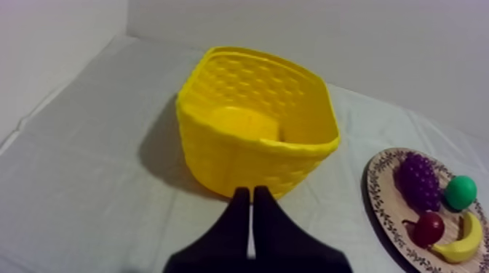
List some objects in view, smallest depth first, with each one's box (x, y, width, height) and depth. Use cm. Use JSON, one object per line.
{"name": "yellow toy banana", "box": [432, 212, 51, 51], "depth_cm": 31.2}
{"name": "red toy cherry", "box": [413, 212, 32, 36], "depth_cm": 32.8}
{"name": "round patterned plate", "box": [366, 148, 123, 125], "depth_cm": 38.8}
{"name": "green toy fruit", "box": [444, 176, 33, 34], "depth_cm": 39.7}
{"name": "purple toy grapes", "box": [397, 152, 45, 59], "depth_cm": 40.2}
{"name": "yellow plastic basket", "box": [177, 47, 163, 151], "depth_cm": 49.0}

